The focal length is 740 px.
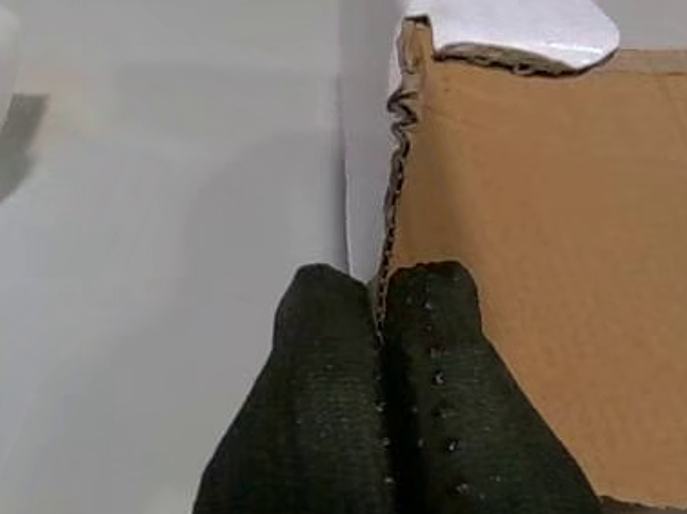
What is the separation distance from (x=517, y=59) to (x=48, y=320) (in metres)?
0.12

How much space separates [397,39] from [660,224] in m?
0.13

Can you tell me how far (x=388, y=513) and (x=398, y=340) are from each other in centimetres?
2.0

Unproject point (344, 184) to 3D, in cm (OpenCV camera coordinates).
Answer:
(0.0, -2.0, 20.6)

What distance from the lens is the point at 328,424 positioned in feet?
0.21

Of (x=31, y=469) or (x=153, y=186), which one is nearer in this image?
(x=31, y=469)

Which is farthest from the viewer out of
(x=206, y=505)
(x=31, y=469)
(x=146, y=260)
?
(x=146, y=260)

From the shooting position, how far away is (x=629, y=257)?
0.19 metres

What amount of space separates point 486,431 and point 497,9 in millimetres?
54

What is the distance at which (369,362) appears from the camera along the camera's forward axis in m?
0.07

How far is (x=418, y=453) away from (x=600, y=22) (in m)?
0.06

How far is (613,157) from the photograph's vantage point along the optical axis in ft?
0.70

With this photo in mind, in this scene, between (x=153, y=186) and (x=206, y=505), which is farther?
(x=153, y=186)

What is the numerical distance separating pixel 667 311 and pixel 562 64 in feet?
0.35

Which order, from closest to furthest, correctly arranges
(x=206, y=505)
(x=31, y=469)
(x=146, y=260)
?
(x=206, y=505)
(x=31, y=469)
(x=146, y=260)

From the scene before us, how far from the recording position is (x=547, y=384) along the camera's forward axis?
0.16 meters

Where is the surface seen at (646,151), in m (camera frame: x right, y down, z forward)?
(0.088, -0.031, 0.218)

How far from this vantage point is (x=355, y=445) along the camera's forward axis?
2.46 inches

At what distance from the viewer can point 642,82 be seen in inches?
9.55

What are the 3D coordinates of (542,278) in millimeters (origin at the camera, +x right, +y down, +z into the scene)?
(47, 5, 178)

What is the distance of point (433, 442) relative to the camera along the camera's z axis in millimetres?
64

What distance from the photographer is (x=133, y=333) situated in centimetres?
16.2

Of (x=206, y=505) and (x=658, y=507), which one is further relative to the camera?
(x=658, y=507)
